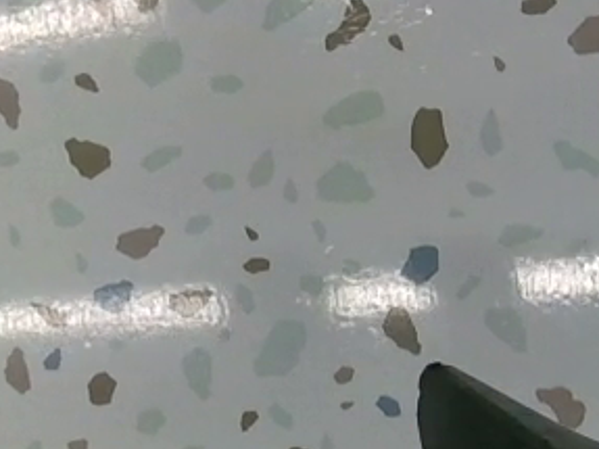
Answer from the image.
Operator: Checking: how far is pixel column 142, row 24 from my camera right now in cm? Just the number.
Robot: 30.3
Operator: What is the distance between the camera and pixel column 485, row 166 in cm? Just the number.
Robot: 29.5
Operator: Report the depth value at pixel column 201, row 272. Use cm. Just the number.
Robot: 31.9
